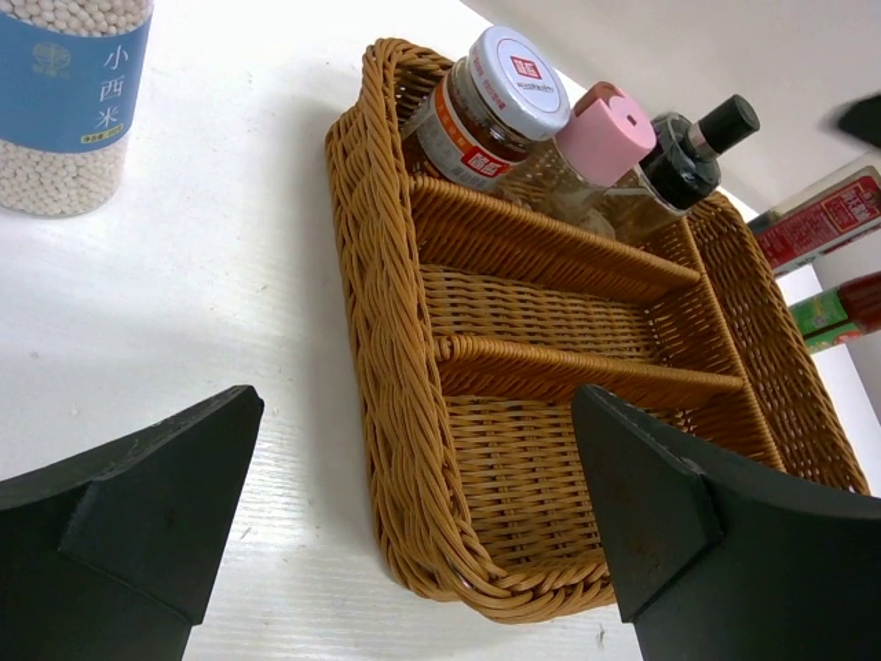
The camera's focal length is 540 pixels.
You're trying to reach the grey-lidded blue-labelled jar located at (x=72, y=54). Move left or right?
left
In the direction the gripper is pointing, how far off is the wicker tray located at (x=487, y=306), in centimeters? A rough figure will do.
14
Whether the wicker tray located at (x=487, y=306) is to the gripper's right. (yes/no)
Yes
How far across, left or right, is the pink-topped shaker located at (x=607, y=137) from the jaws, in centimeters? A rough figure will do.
right: 10
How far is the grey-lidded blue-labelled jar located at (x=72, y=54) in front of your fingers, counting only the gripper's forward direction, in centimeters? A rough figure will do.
8
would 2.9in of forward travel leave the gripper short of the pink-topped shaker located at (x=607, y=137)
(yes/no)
Yes
